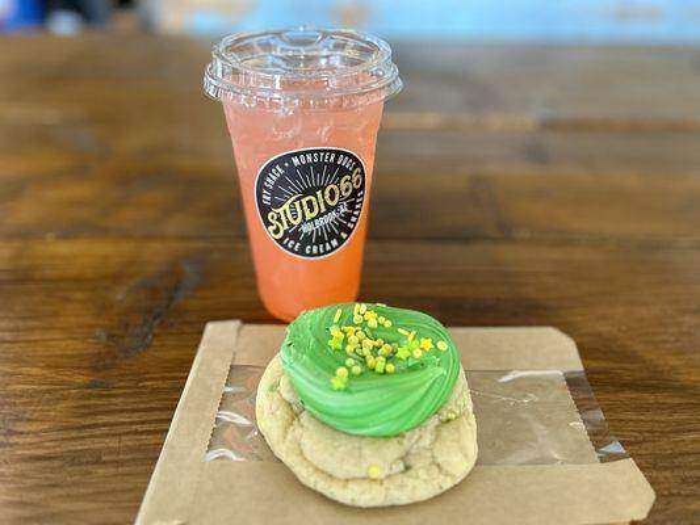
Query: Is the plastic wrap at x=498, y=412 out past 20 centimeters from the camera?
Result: Yes
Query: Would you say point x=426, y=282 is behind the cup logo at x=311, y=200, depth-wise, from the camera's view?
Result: Yes
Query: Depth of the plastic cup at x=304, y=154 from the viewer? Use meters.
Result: 0.473
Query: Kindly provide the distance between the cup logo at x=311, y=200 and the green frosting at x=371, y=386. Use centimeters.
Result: 10.8
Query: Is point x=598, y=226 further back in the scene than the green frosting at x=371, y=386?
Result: Yes
